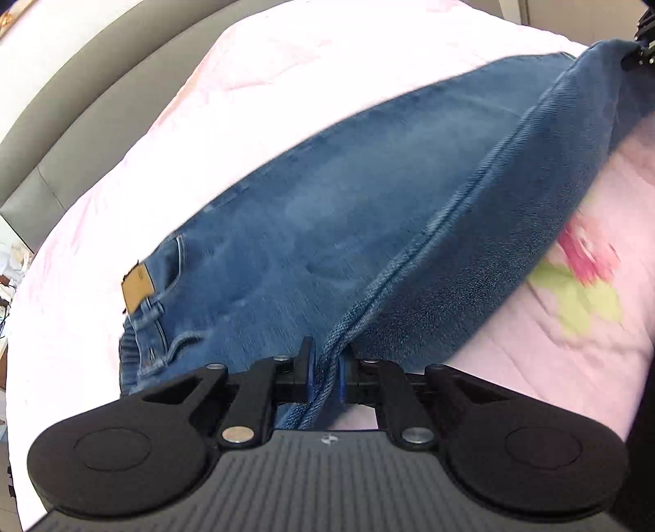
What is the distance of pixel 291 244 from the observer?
27.4 centimetres

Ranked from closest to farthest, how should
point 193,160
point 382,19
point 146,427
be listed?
point 146,427 < point 193,160 < point 382,19

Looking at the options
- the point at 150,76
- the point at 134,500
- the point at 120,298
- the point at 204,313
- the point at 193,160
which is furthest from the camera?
the point at 150,76

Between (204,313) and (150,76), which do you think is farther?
(150,76)

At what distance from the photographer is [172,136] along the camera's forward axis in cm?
56.4

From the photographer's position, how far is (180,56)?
684mm

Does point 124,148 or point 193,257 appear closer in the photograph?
point 193,257

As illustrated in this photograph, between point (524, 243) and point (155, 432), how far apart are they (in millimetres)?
199

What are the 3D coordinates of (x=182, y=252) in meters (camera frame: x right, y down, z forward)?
(-0.157, -0.019, 0.309)

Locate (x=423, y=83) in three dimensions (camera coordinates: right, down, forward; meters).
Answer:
(0.134, -0.263, 0.361)

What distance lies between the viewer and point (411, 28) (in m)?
0.496

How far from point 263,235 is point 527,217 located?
231 mm

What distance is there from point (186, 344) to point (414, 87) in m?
0.418

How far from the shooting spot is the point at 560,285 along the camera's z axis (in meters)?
0.169

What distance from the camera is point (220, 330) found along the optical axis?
240mm

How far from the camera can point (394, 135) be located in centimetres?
31.7

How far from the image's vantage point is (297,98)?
449mm

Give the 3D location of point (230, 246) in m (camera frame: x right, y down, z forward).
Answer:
(-0.099, -0.025, 0.304)

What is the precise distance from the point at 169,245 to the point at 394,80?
0.385 meters

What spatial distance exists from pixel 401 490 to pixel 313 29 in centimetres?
80.6

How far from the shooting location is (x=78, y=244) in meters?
0.492

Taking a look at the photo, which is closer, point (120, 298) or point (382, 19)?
point (120, 298)

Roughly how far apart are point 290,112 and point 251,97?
167mm
